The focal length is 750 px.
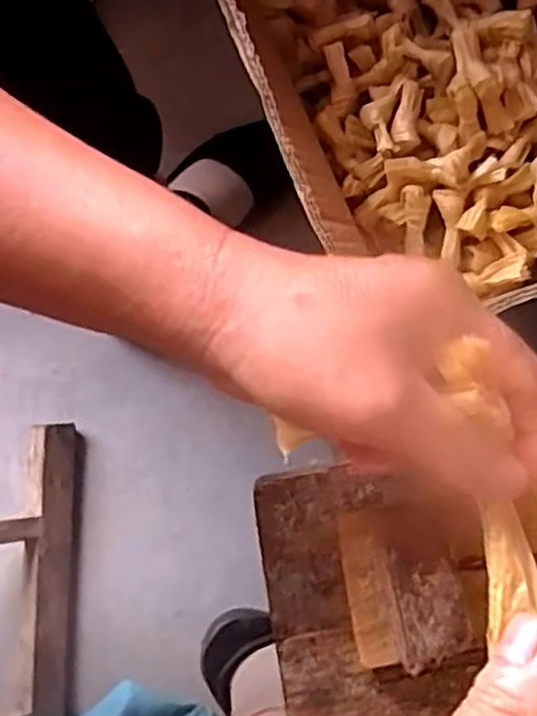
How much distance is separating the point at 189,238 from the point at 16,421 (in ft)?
1.74

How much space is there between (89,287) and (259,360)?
6.2cm

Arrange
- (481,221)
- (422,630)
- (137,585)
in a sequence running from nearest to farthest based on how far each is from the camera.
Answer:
(422,630), (481,221), (137,585)

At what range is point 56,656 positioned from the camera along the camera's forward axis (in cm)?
66.9

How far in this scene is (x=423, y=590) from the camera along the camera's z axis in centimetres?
29.5

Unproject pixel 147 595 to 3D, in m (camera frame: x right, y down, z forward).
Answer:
(-0.101, 0.201, 0.699)

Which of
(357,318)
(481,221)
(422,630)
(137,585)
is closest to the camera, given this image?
(357,318)

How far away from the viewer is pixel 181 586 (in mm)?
694

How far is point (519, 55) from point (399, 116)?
4.01 inches

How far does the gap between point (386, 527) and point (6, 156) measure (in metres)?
0.20

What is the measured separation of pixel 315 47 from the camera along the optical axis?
0.54 metres

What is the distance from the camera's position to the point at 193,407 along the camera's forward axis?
0.70 m

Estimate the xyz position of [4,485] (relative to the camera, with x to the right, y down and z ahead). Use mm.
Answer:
(-227, 106, 710)

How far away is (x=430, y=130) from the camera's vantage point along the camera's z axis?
1.697 ft

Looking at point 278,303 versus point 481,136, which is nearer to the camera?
point 278,303

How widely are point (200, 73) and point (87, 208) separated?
1.849 feet

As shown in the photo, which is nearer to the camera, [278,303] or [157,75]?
[278,303]

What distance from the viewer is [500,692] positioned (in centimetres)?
23.8

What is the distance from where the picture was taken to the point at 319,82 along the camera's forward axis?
0.56 m

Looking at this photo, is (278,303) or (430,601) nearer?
(278,303)

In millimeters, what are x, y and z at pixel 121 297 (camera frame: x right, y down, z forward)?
(-46, -20, 246)

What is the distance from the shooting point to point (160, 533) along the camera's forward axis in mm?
707

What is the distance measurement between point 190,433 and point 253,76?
358mm
